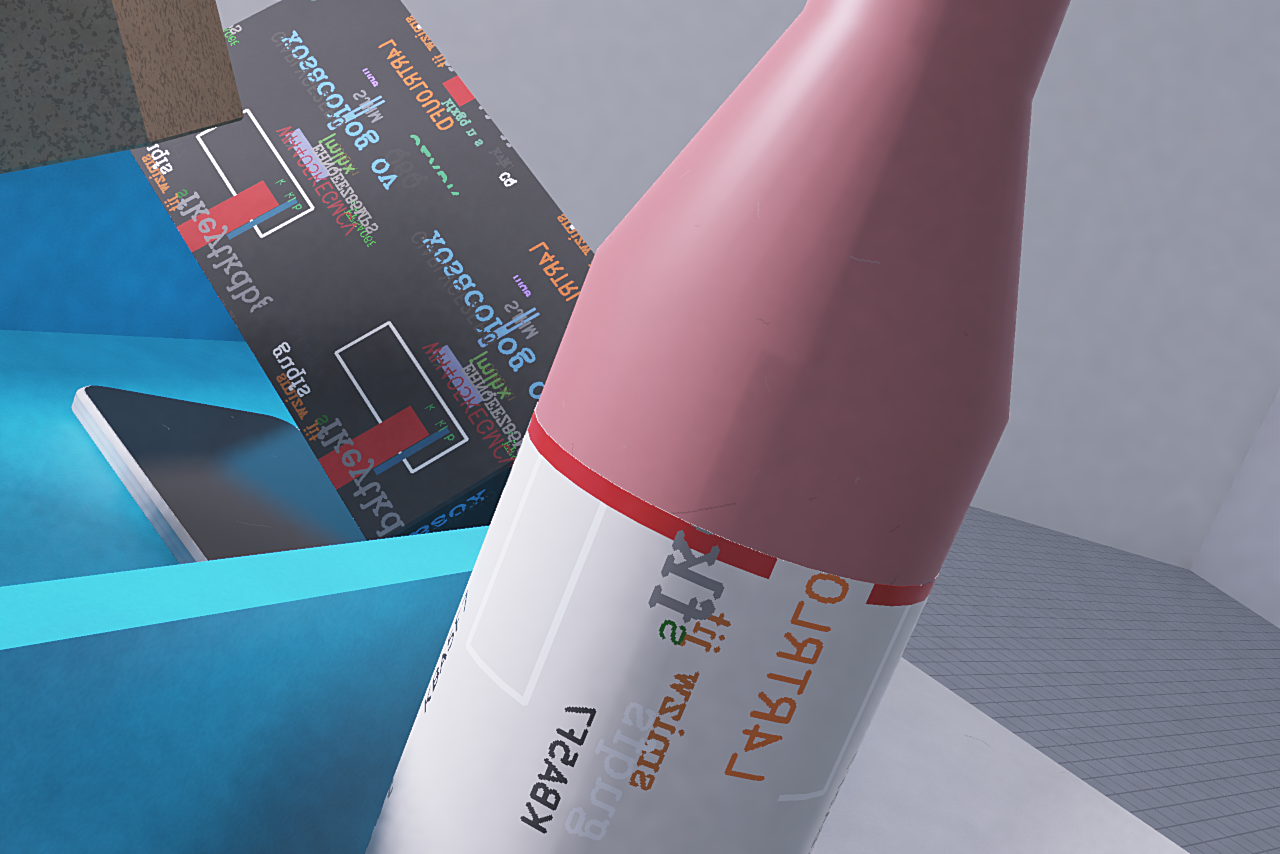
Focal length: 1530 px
> From where this photo was taken, how far away is the box at column 378, row 257?
roughly 414 millimeters
> What's the depth to pixel column 349, row 522?
roughly 447 millimeters
> Say whether pixel column 924, row 601 is located less than 300 millimeters from the camera that shot this.
yes
